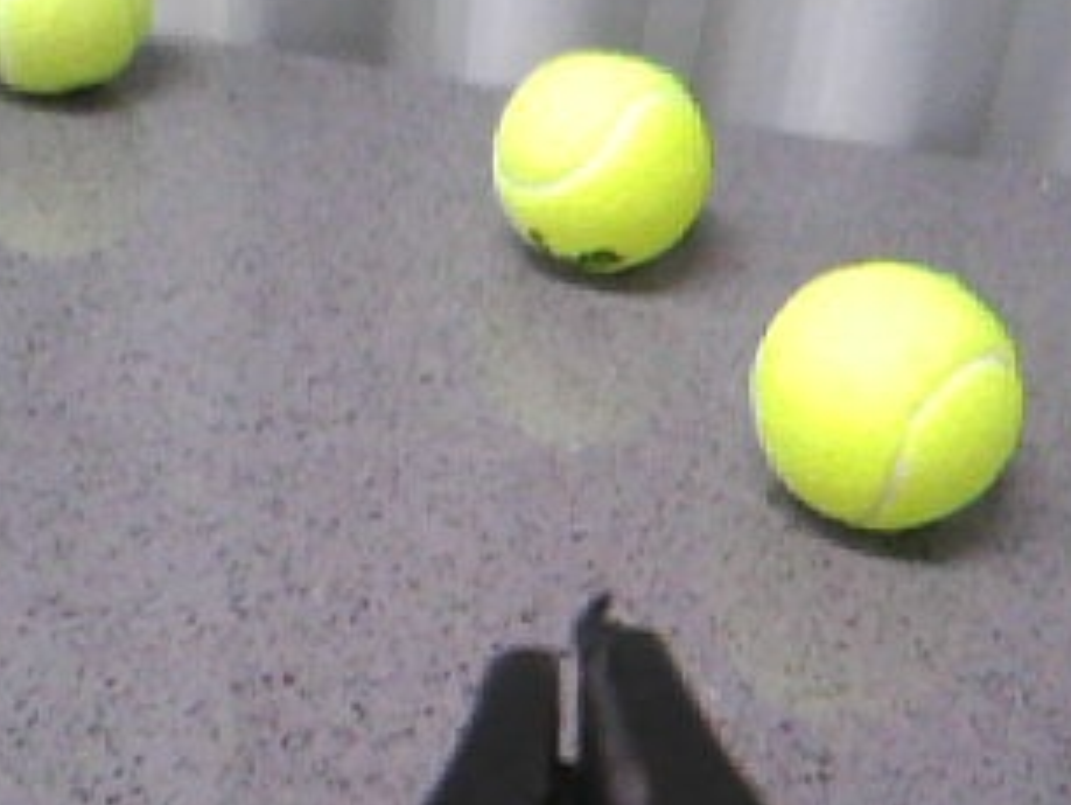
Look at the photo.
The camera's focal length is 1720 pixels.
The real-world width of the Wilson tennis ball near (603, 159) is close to 0.067 m.
